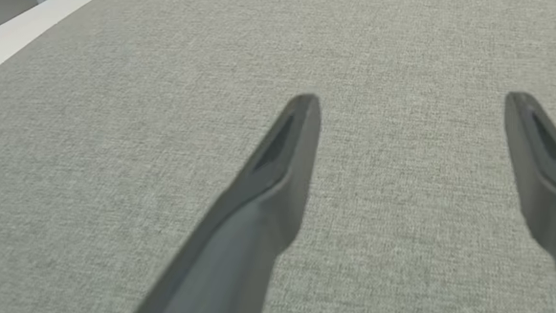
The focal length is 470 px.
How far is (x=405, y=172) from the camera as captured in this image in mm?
210

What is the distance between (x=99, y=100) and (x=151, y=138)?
58 mm

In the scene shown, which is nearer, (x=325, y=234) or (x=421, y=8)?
(x=325, y=234)

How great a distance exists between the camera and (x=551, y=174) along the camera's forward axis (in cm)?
7.3

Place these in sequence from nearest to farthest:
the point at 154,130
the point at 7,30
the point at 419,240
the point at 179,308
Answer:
the point at 179,308, the point at 419,240, the point at 154,130, the point at 7,30

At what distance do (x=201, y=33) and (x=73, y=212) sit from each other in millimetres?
145

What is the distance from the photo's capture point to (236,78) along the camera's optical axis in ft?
0.931

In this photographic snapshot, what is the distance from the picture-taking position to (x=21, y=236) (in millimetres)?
238

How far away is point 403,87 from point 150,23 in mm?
202

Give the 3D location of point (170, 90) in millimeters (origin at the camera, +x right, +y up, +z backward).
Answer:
(-60, 39, -289)

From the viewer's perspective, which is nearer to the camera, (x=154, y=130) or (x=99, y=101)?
(x=154, y=130)

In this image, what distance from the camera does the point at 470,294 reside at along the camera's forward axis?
0.169 meters

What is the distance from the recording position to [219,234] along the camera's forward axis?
0.075 m

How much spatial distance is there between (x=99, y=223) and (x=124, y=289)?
0.038 m

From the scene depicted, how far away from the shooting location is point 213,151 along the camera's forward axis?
246 mm

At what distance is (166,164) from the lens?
0.247 metres

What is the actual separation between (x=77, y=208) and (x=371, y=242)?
0.443 feet

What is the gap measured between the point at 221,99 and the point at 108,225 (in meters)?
0.084

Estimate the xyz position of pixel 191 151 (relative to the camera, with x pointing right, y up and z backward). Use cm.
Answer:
(-4.1, 0.3, -25.0)

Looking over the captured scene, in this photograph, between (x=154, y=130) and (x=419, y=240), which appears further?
(x=154, y=130)

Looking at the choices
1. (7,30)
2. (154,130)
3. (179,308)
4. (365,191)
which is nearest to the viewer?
(179,308)

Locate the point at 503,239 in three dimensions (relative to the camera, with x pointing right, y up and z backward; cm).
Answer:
(8.9, -3.4, -17.8)

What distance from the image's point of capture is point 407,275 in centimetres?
18.0
